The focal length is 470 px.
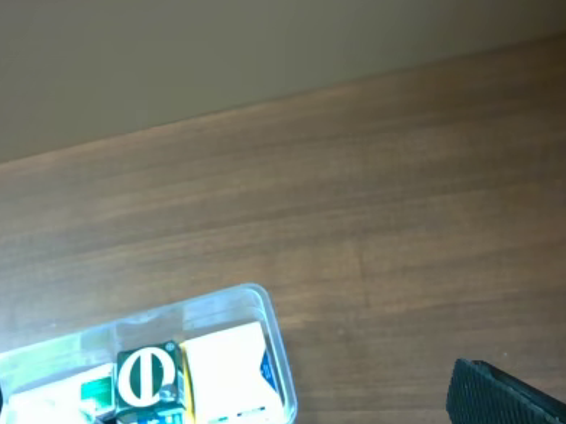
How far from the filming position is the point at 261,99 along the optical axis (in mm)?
748

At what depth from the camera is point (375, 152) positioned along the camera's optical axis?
652 millimetres

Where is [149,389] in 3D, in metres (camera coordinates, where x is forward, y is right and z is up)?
(0.429, -0.125, -0.166)

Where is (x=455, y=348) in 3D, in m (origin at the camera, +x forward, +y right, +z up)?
(0.479, 0.167, -0.133)

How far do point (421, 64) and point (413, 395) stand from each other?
1.639 ft

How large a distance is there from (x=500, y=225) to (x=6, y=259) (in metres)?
0.646

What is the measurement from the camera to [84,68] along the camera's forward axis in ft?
2.141

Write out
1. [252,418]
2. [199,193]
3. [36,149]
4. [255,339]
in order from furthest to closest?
[36,149] → [199,193] → [255,339] → [252,418]

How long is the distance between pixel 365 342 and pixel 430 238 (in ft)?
0.487

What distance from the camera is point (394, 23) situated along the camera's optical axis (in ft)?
2.225

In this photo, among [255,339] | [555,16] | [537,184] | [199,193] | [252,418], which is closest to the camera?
[252,418]

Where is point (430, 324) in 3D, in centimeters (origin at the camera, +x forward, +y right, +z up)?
(49.7, 14.9, -11.5)

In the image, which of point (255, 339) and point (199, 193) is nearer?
point (255, 339)

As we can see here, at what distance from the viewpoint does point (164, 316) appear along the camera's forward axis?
47.1 cm

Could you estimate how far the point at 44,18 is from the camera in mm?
586

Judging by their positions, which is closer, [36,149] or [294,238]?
[294,238]

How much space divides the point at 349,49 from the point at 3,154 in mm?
591

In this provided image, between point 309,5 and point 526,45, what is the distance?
1.131ft

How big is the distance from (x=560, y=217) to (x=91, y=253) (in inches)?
22.54

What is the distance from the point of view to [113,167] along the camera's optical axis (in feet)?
2.350

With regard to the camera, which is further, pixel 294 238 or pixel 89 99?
pixel 89 99

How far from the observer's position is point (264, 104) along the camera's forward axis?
750 millimetres

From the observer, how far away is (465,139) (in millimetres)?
642
